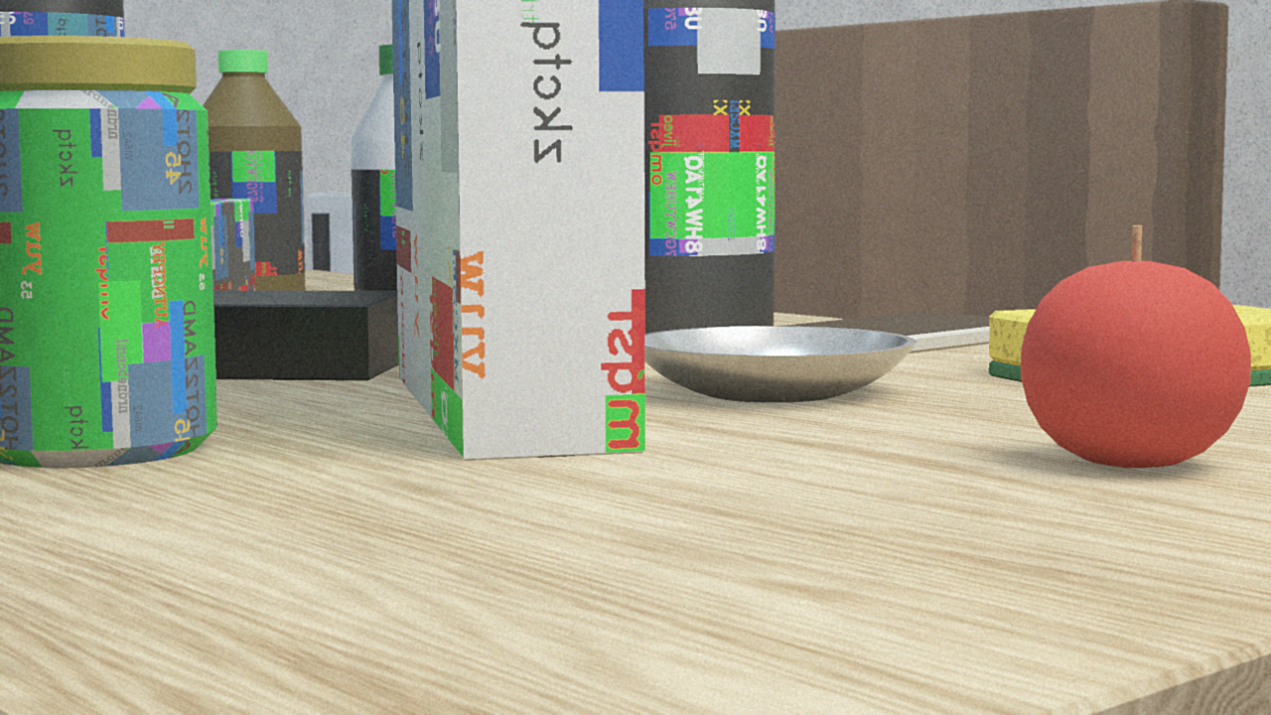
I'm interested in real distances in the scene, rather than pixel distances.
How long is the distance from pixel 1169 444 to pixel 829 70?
2.026 metres

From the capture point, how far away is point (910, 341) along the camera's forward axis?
65.6 centimetres

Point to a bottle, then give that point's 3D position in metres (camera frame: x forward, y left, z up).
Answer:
(259, 164), at (1.086, 0.226, 0.116)

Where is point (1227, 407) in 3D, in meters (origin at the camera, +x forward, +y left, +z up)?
(0.486, -0.159, -0.014)

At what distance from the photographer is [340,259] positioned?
2.813 m

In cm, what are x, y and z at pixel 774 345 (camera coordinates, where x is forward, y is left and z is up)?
(70.8, -5.4, 0.5)

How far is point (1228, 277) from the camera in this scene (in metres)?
3.636

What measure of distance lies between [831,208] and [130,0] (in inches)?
146.60

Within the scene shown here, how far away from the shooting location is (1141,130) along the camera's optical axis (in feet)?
6.872

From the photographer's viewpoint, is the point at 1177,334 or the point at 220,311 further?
the point at 220,311

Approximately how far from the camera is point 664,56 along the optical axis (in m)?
0.841

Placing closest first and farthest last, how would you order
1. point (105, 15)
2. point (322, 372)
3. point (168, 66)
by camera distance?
point (168, 66) → point (322, 372) → point (105, 15)

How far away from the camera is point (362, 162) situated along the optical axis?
2.647 feet

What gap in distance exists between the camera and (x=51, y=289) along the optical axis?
1.654 feet

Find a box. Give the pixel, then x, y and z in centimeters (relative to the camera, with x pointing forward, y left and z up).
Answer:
(305,335), at (70.9, 13.0, 0.9)

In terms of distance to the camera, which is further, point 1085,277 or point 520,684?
point 1085,277

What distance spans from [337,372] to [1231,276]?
3.210m

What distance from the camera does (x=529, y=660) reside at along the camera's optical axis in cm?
31.9

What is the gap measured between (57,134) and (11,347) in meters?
0.061
